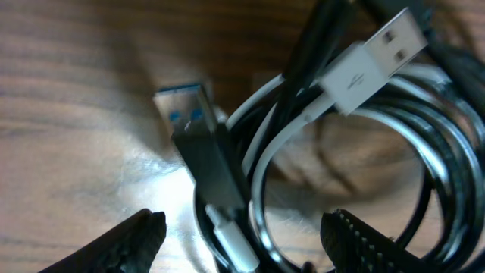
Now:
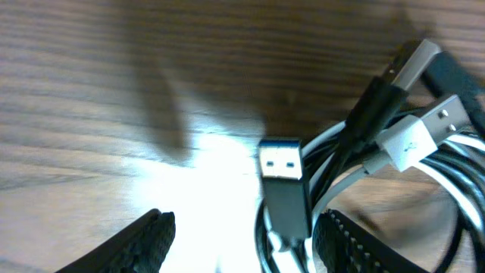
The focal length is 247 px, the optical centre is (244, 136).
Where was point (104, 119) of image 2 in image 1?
[48, 60]
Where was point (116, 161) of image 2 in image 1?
[68, 110]
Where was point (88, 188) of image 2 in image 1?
[40, 143]
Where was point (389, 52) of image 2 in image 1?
out of view
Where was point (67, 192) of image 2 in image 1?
[15, 149]
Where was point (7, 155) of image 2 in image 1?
out of view
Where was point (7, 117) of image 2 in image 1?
out of view
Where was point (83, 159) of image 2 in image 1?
[30, 109]
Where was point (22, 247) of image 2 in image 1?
out of view
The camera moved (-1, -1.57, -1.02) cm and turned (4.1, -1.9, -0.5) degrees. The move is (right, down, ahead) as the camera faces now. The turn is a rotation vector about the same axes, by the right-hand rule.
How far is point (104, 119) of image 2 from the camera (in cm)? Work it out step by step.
In image 1: (48, 60)
Lens distortion: small
With the camera's turn undone = (48, 60) rotated by (-4.1, 1.9, 0.5) degrees = (65, 79)
Shift in y = 79 − 119 = -40 px
Pixels from centre = 79 − 136 = -57 px
Depth = (focal length × move down − pixels from centre × move ahead) ÷ shift = (247 × (-1.57) − (-57) × (-1.02)) ÷ (-40) = (-387.79 − 58.14) ÷ (-40) = -445.93 ÷ (-40) = 11.1 cm
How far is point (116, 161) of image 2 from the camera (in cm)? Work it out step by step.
In image 1: (68, 110)
Lens distortion: small
With the camera's turn undone = (68, 110) rotated by (-4.1, 1.9, 0.5) degrees = (81, 127)
Shift in x = 81 − 116 = -35 px
Pixels from centre = 81 − 244 = -163 px
Depth = (focal length × move right − pixels from centre × move ahead) ÷ shift = (247 × (-1) − (-163) × (-1.02)) ÷ (-35) = (-247 − 166.26) ÷ (-35) = -413.26 ÷ (-35) = 11.8 cm
